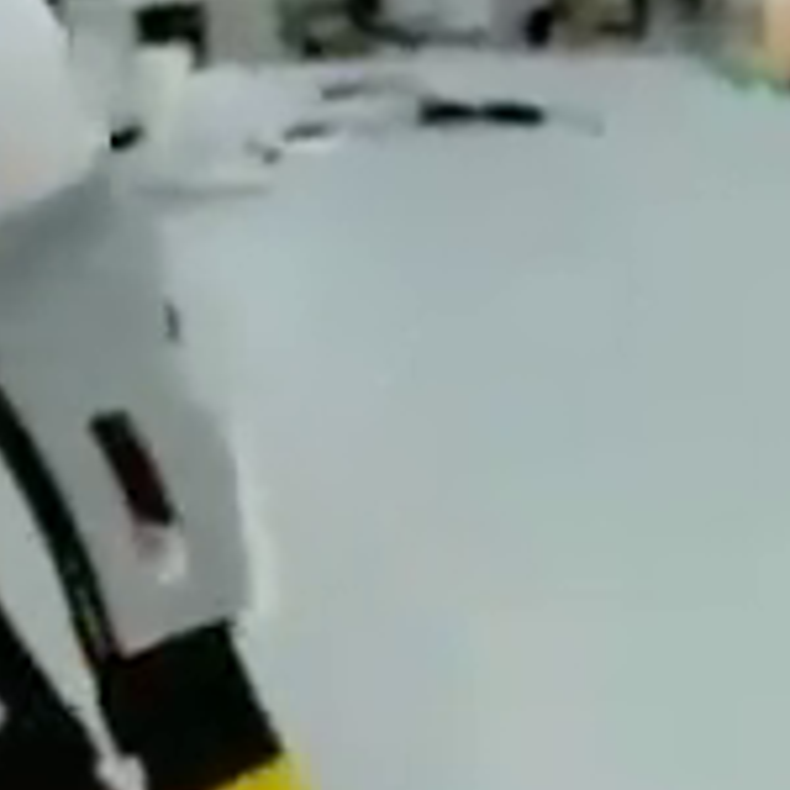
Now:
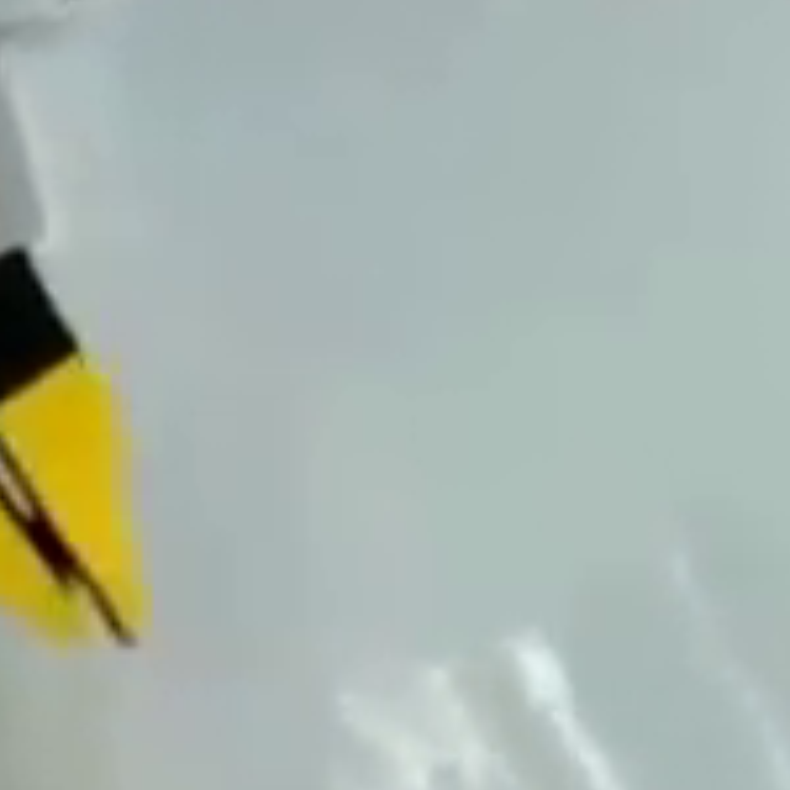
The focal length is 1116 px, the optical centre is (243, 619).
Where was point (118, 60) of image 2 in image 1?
[308, 235]
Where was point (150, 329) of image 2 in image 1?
[305, 569]
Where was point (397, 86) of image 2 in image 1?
[585, 299]
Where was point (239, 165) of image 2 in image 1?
[416, 379]
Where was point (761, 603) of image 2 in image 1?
out of view
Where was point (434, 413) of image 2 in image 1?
[597, 710]
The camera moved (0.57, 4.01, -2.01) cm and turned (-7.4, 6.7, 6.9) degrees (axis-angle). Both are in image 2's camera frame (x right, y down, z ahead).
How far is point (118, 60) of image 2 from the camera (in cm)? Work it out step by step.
Match in image 1: (308, 235)
Lens distortion: too large to triangulate
Depth: about 69.4 cm
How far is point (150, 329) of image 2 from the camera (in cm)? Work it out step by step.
Match in image 1: (305, 569)
Lens distortion: too large to triangulate
Depth: about 39.5 cm
